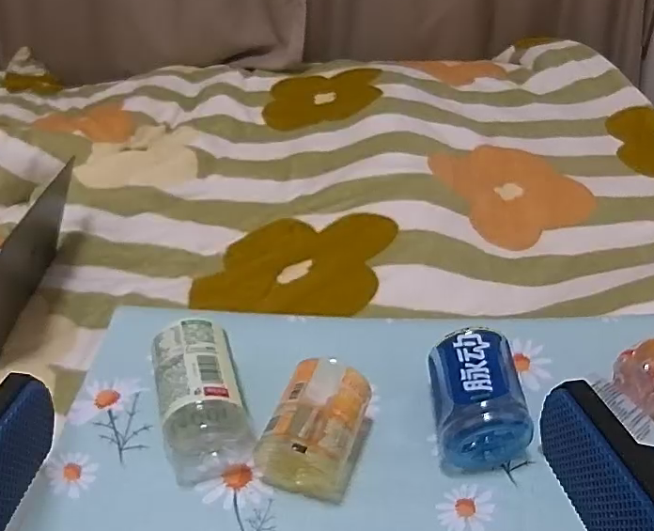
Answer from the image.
Distance of the spot at pixel x=292, y=265 from camera < 200 cm?

Yes

How much distance separates the camera from the spot at pixel x=145, y=333? A rough figure will do.

50 cm

In terms of distance to the camera, which is greater: the spot at pixel x=136, y=63 or the spot at pixel x=505, y=366?

The spot at pixel x=136, y=63

Please tell me the depth of the spot at pixel x=455, y=273 as seen from the camera. A rough figure will do.

78 cm

Need the farther of the spot at pixel x=389, y=242 and the spot at pixel x=169, y=481 from the camera.

The spot at pixel x=389, y=242

For the log: distance between the spot at pixel x=389, y=242 and the spot at pixel x=145, y=333? A rough figure will do.

42 cm

what's the real distance the spot at pixel x=136, y=63 to the spot at pixel x=455, y=273
A rough figure will do.

109 cm

